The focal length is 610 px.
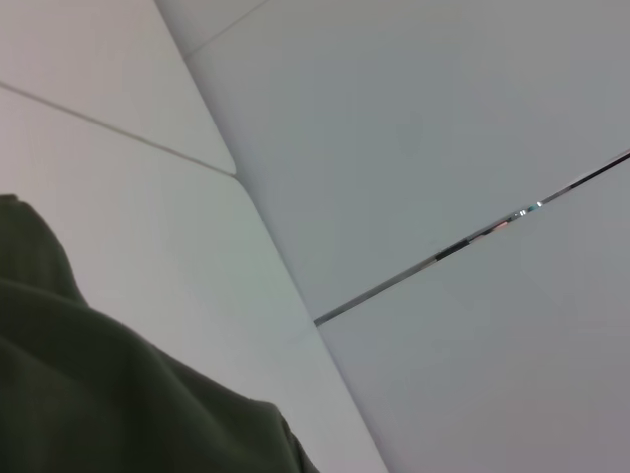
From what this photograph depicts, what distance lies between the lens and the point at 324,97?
0.73 m

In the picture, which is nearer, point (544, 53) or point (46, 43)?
point (46, 43)

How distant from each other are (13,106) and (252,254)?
0.987 ft

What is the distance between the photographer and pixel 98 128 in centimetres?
47.7

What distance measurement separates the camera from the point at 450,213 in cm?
67.7

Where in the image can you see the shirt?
(105,397)

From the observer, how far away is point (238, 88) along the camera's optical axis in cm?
76.5

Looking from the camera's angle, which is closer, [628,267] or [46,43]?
[46,43]

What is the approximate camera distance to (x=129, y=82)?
58.0 centimetres

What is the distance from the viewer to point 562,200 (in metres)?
0.64

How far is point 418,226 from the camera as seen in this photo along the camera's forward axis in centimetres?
68.7

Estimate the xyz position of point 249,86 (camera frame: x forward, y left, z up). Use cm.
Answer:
(76.0, 8.2, 18.7)

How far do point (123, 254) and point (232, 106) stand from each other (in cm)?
39.5

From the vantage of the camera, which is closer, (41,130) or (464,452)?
(41,130)

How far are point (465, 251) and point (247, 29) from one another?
383 millimetres

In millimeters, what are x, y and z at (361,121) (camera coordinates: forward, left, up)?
(714, -54, 135)

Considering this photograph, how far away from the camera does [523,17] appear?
66.5 cm

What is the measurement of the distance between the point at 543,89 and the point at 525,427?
1.170 ft
